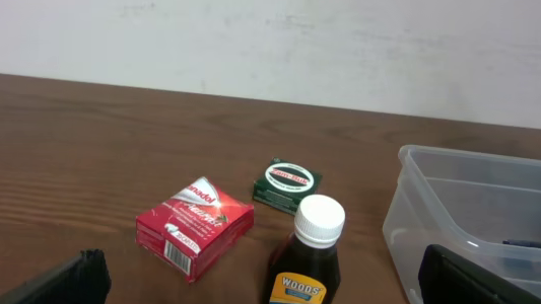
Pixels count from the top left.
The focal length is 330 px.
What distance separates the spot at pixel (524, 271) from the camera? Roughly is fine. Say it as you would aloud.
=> Twenty-two centimetres
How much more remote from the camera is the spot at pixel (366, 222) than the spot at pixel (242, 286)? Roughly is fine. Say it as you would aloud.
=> Nine centimetres
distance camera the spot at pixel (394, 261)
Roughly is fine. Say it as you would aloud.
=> Thirty-three centimetres
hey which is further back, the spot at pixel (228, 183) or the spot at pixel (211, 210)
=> The spot at pixel (228, 183)
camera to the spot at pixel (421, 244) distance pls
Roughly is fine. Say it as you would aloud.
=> Twenty-seven centimetres
